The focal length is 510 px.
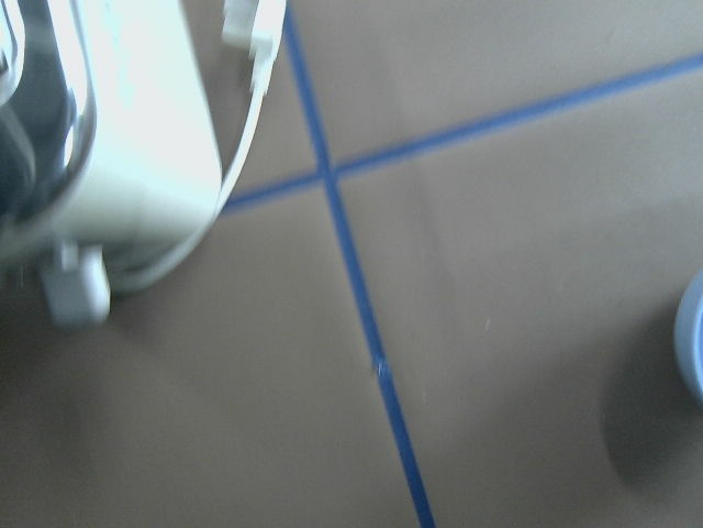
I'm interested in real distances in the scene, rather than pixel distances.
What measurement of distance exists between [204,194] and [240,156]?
0.179ft

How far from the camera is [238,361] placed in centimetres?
35.2

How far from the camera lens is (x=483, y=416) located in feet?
1.13

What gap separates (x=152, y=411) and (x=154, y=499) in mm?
61

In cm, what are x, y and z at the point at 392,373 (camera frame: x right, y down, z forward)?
(2.8, 7.2, 34.8)

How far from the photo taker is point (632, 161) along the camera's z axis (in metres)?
0.34

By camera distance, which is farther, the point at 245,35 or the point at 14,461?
the point at 14,461

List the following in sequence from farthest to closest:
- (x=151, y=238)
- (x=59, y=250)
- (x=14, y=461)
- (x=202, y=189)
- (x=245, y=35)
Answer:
(x=14, y=461)
(x=245, y=35)
(x=202, y=189)
(x=151, y=238)
(x=59, y=250)

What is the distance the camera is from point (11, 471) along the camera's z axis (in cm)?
35.8

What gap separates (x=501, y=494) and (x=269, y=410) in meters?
0.17

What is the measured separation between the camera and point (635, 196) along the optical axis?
34.1 centimetres

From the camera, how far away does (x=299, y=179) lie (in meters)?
0.35

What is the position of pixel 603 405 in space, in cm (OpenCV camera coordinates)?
(16.8, 9.3, 34.2)

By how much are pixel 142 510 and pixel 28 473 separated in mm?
86

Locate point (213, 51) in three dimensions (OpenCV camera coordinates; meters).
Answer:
(-0.095, -0.148, 0.350)

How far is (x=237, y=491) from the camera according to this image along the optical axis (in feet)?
1.15

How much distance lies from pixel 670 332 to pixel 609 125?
0.473 ft

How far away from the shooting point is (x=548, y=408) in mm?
343

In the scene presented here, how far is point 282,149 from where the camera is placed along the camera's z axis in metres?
0.35

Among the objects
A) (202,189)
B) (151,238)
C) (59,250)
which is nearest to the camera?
(59,250)

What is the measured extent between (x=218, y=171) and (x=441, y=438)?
23.0 cm

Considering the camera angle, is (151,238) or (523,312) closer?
(151,238)

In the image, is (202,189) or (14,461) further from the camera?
(14,461)
